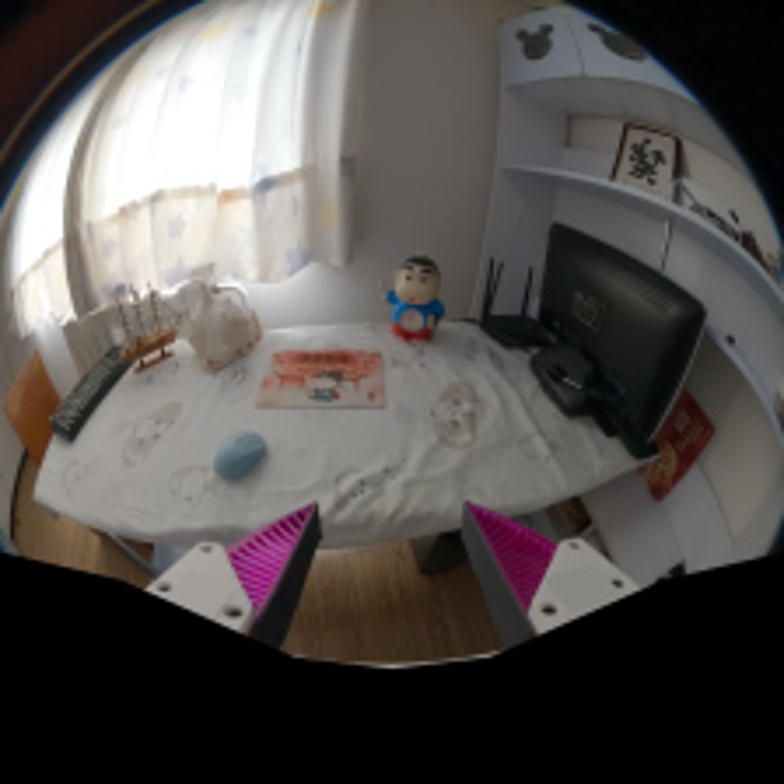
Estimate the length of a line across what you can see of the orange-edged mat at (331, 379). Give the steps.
Actual span ≈ 26.1 cm
Endpoints: (264, 379), (383, 379)
Span in pixels = 383 - 264 = 119 px
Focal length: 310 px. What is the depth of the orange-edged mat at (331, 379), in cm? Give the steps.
Distance from the camera = focal length * actual span / span in pixels = 310 * 26.1 / 119 = 68.0 cm
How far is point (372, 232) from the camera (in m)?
0.878
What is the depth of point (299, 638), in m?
0.787
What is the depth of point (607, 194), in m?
0.555
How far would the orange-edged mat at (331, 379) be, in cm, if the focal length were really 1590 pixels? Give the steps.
Distance from the camera = focal length * actual span / span in pixels = 1590 * 26.1 / 119 = 348.7 cm
